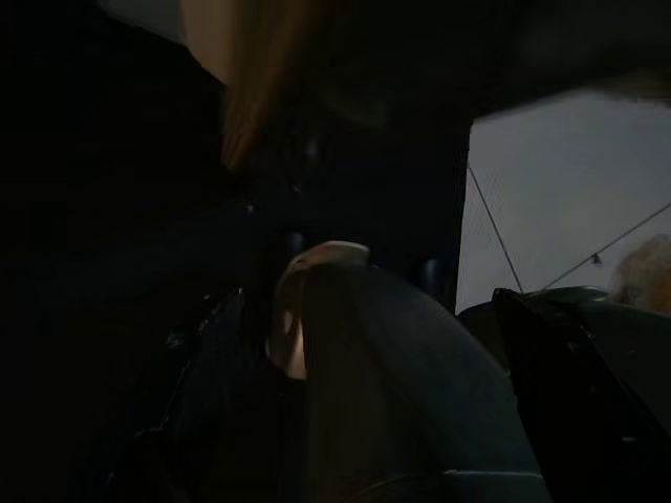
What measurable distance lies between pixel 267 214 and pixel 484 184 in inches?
14.84

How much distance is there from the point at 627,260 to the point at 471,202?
15.08 inches

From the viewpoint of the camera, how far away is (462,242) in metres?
0.729

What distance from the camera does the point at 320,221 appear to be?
646mm

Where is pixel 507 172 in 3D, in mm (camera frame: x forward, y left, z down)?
(738, -296, -135)

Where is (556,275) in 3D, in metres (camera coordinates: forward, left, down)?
(0.792, -0.410, 0.048)

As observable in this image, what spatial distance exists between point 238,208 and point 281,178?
0.074 metres

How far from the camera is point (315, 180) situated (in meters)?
0.626

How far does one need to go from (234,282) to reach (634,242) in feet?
2.560

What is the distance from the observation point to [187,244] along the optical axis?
59.0 cm

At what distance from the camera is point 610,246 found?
823mm

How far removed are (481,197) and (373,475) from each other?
67.8 centimetres

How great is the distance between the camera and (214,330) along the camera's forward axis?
0.293 feet

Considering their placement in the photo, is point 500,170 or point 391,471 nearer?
point 391,471

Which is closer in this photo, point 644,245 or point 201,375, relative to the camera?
point 201,375

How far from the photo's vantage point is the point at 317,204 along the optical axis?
637mm

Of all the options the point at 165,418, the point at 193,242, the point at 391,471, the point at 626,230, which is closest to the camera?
the point at 165,418

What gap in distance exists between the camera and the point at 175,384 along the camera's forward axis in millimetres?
72

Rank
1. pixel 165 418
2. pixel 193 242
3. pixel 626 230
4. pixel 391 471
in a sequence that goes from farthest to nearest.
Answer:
pixel 626 230 → pixel 193 242 → pixel 391 471 → pixel 165 418

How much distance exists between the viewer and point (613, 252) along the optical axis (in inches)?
32.51

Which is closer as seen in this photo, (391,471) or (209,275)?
(391,471)

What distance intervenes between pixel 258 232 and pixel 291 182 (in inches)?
3.40

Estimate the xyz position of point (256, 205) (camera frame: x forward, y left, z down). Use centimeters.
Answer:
(60.5, 11.8, -6.3)
